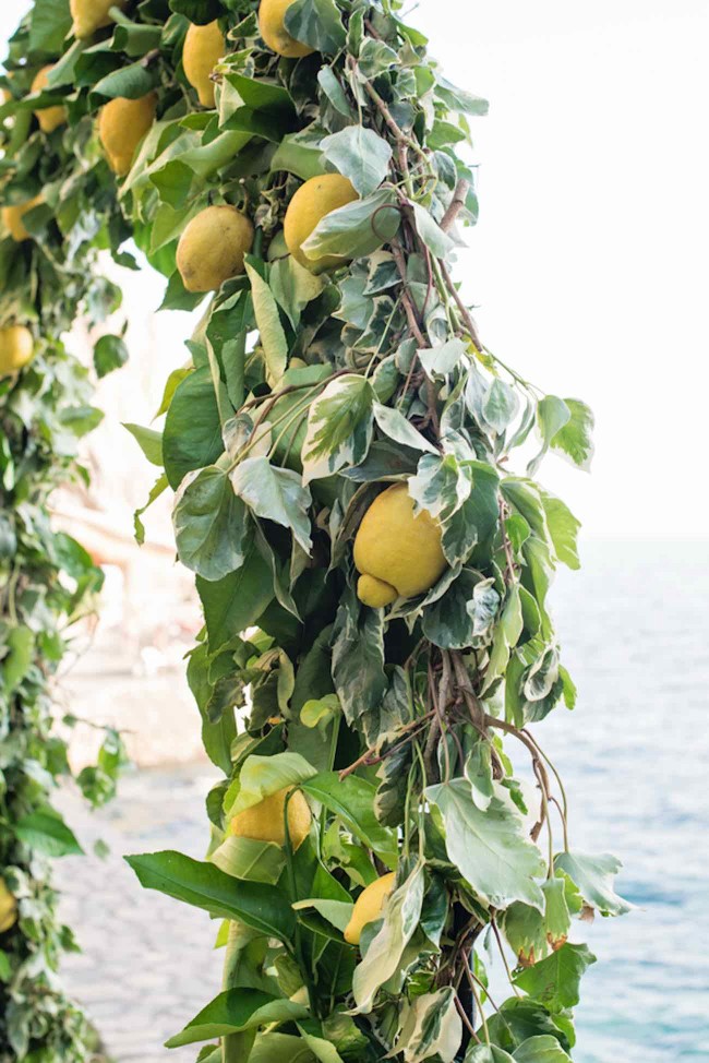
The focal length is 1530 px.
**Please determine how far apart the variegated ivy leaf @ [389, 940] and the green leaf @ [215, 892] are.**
18 cm

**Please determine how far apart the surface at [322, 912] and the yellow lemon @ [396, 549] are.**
29 cm

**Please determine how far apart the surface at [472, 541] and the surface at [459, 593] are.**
5 cm

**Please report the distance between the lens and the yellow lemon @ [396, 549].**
109 cm

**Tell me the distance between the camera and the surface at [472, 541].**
107 cm

